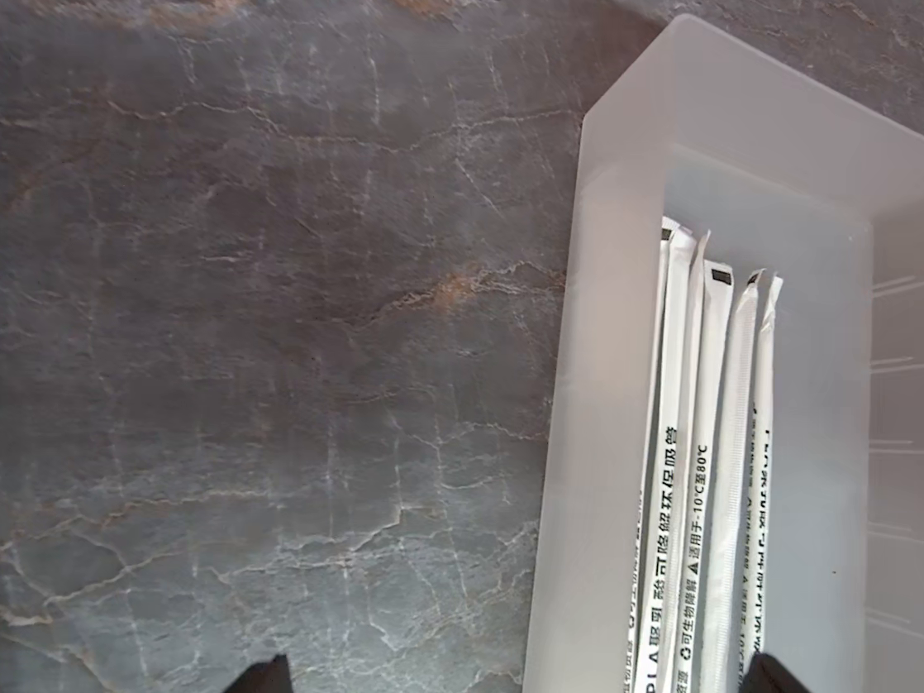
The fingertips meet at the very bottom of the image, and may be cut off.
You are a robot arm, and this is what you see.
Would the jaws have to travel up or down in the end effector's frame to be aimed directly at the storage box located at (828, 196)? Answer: It's up.
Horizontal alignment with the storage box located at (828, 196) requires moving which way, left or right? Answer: From what I can see, right.
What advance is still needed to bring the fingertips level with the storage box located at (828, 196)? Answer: Estimated 20.8 centimetres.
